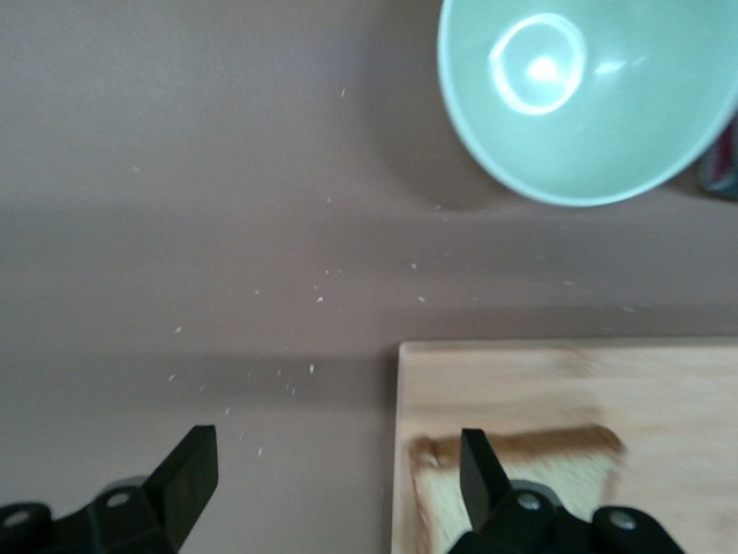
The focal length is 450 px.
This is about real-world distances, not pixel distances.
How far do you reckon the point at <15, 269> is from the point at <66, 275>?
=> roughly 2.5cm
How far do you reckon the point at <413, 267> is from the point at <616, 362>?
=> roughly 12.5cm
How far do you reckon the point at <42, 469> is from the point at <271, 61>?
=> roughly 26.1cm
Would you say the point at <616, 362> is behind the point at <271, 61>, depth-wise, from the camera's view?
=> yes
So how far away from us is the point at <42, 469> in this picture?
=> roughly 25.7cm
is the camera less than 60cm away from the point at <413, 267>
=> yes
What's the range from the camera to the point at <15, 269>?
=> roughly 22.5cm
